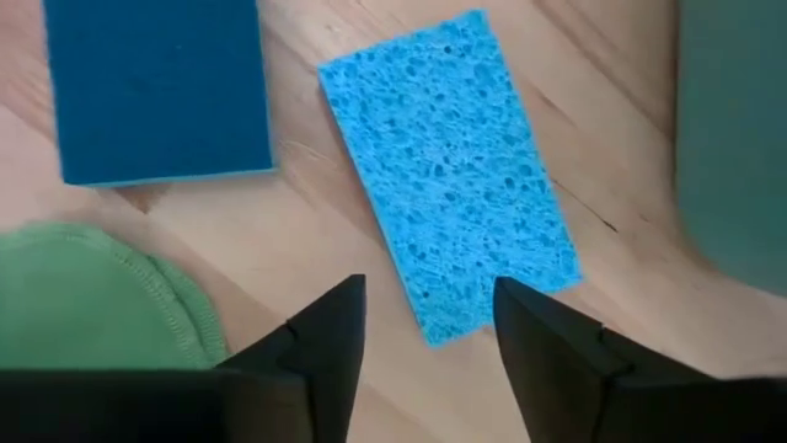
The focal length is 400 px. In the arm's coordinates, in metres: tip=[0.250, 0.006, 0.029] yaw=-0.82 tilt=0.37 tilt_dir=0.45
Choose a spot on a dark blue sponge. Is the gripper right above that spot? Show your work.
Dark blue sponge: pixel (156, 60)
Where the gripper would land: (416, 278)
Offset right in the image ≈ -0.085 m
Offset up in the image ≈ 0.071 m
Image right, in the arm's axes = (cos(yaw), sin(yaw)) = (cos(-0.82), sin(-0.82)) = (0.682, -0.731)
Image up, in the arm's axes = (-sin(yaw), cos(yaw)) = (0.731, 0.682)
Move = offset right × image right + offset up × image up = -0.085 × (0.682, -0.731) + 0.071 × (0.731, 0.682) = (-0.006, 0.111) m
New position = tip + move = (0.250, 0.006) + (-0.006, 0.111) = (0.244, 0.117) m
Length of the move = √((-0.006)² + 0.111²) = 0.111 m
Lined up (within 0.02 m)? 0.111 ≥ 0.02, so no
